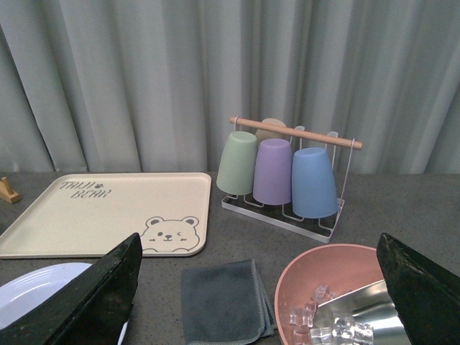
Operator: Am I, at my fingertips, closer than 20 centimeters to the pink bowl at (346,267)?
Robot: No
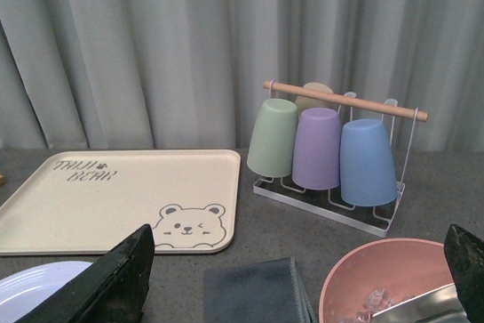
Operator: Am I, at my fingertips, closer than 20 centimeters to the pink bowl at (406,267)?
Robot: No
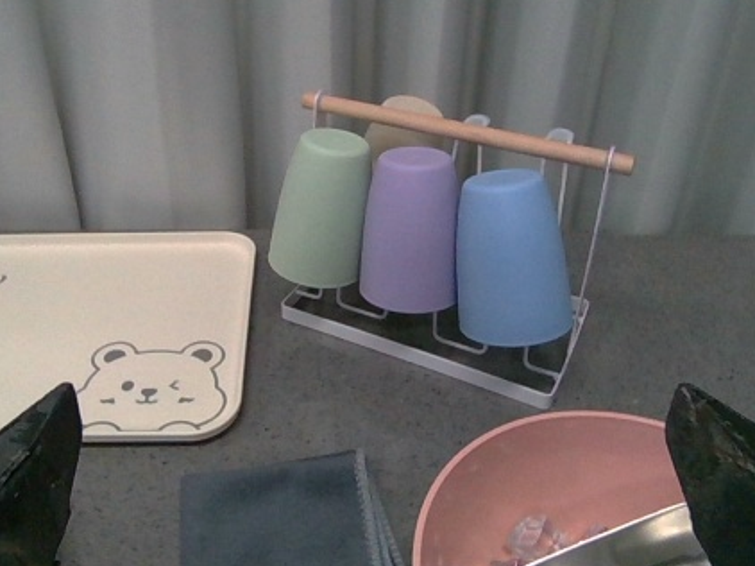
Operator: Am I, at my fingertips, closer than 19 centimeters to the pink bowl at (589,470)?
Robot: No
